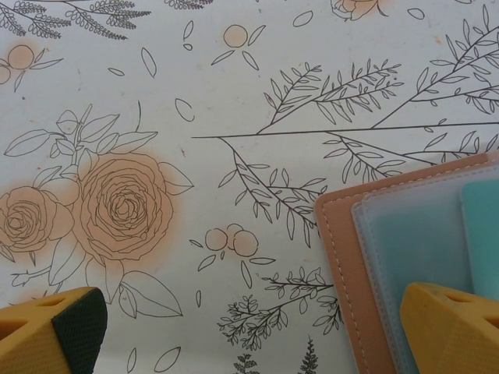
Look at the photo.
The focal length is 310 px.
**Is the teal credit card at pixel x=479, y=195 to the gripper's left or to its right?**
Right.

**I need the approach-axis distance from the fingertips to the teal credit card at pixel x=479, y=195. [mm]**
17 millimetres.

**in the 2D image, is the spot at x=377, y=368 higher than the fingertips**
No.

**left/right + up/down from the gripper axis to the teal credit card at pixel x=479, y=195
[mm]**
71 millimetres right / 28 millimetres up.

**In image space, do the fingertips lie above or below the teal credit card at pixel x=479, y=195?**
Below.

